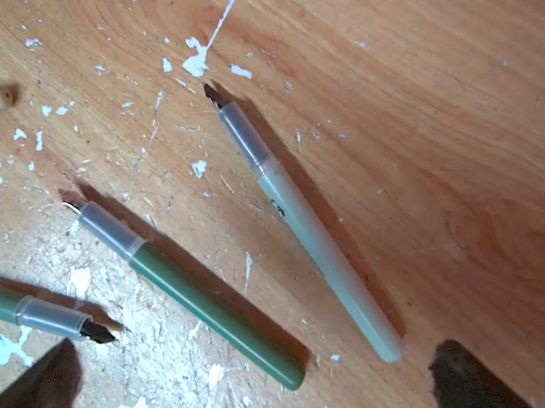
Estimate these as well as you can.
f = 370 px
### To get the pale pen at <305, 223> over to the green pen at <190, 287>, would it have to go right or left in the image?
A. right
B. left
B.

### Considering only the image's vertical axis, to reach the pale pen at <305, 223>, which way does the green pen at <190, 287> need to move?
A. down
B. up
B.

